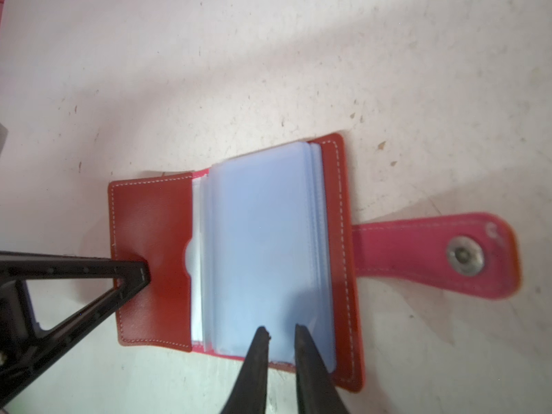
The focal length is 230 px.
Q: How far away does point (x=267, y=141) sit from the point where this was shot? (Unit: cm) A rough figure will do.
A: 13 cm
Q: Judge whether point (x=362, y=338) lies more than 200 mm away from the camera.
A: No
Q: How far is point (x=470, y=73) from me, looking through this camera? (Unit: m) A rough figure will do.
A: 0.09 m
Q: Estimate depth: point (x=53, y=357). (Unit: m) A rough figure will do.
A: 0.12 m
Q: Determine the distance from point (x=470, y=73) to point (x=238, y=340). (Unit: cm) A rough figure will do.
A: 15 cm
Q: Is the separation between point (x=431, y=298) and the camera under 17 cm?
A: Yes
